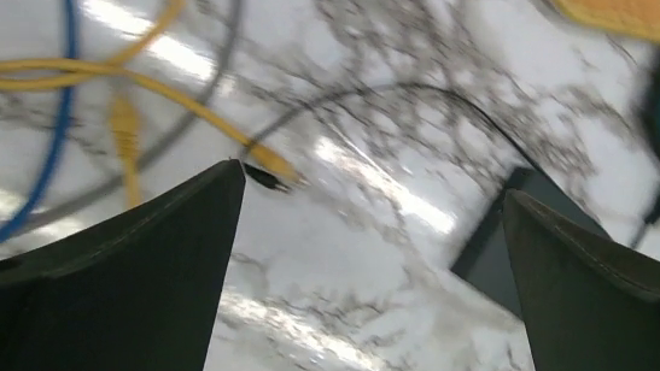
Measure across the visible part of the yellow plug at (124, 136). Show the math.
Real size ≈ 5.3 cm
Edge pixels: (124, 95), (125, 189)
Apparent size = sqrt((125 - 124)^2 + (189 - 95)^2) = 94 px
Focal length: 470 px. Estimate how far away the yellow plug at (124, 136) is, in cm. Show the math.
Depth = focal length * real size / apparent size = 470 * 5.3 / 94 = 26.5 cm
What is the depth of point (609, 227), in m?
0.430
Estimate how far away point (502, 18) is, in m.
0.361
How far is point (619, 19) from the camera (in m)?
0.389
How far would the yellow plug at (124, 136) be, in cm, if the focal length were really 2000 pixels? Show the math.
Depth = focal length * real size / apparent size = 2000 * 5.3 / 94 = 112.8 cm
